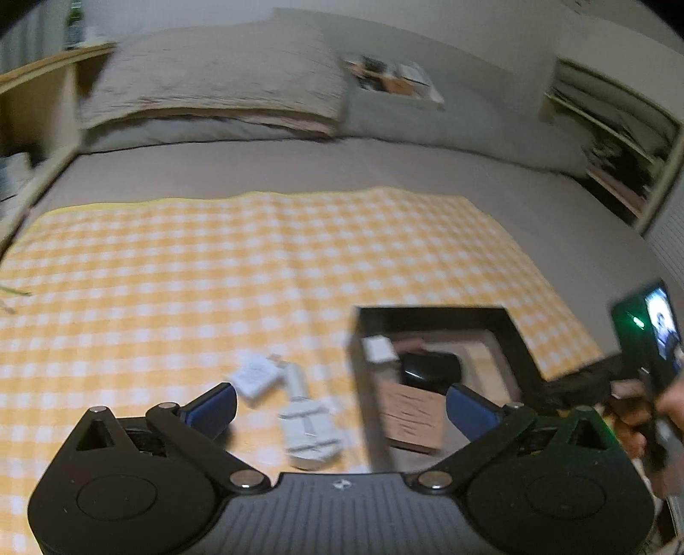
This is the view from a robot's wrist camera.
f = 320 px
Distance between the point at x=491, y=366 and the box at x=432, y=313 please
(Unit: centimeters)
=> 10.2 centimeters
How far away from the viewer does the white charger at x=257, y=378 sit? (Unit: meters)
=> 0.295 meters
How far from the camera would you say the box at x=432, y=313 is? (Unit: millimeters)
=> 354 millimeters
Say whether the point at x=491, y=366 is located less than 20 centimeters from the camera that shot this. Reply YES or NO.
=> NO
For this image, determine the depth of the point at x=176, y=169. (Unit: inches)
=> 22.8 inches
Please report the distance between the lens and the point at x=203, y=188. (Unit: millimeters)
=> 543 millimeters
